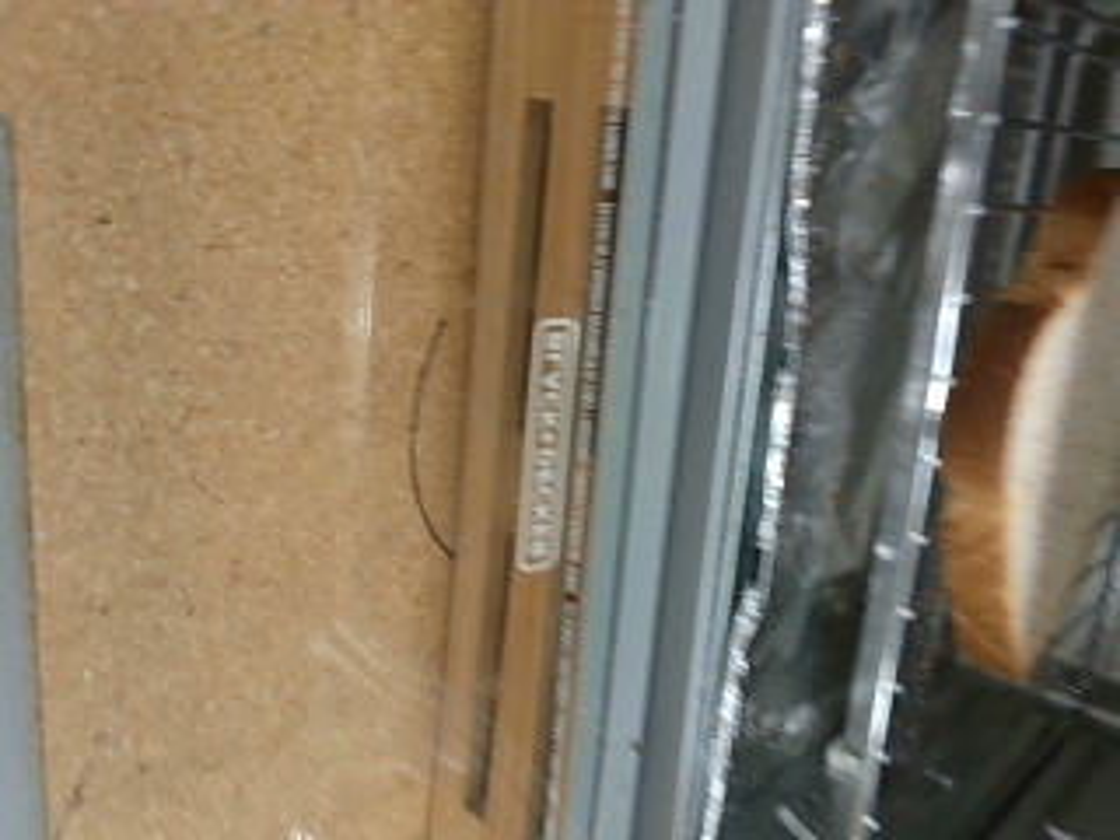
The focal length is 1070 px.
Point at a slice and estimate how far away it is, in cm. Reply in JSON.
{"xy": [1034, 425], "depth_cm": 23.2}
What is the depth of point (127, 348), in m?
0.229
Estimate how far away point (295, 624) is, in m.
0.283
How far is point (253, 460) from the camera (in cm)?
26.0
